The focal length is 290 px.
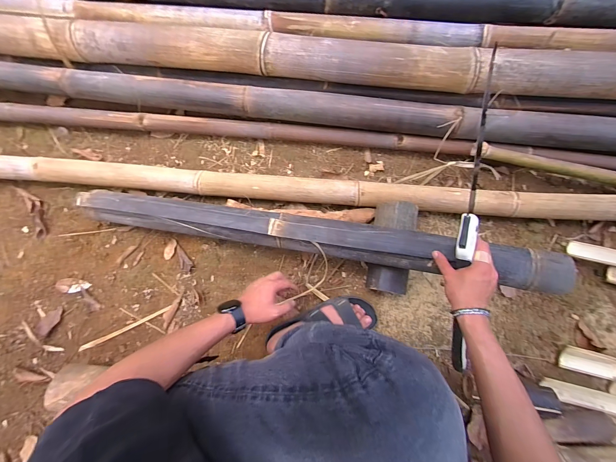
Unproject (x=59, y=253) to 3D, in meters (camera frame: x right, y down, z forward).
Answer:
(-0.671, 0.060, 0.774)

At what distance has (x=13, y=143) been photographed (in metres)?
0.859

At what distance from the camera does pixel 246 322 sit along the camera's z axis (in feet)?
1.791

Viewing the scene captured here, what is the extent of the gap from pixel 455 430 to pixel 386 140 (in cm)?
68.7

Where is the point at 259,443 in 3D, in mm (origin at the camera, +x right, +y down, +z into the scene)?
(-46, 202, 274)

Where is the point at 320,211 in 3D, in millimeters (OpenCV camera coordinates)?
(33, -51, 739)

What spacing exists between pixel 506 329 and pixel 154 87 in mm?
1061

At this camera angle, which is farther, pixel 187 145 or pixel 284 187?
pixel 187 145

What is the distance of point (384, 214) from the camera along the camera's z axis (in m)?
0.685

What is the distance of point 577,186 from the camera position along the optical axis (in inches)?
29.94

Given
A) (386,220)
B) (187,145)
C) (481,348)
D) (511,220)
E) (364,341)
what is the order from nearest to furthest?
(364,341)
(481,348)
(386,220)
(511,220)
(187,145)

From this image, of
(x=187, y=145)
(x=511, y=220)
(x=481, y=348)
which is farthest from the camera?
(x=187, y=145)

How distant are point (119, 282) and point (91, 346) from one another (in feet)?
0.532

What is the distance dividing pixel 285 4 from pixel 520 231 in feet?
2.750

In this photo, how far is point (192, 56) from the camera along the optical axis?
726mm

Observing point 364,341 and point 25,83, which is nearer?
point 364,341

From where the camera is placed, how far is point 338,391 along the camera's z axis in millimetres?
248

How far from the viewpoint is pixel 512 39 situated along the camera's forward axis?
719 mm

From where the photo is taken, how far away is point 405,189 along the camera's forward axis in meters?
0.706

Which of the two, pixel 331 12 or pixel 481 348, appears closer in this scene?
pixel 481 348

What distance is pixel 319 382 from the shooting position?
26.7 cm

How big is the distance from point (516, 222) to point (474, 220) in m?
0.375

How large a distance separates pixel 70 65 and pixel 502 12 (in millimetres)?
1132
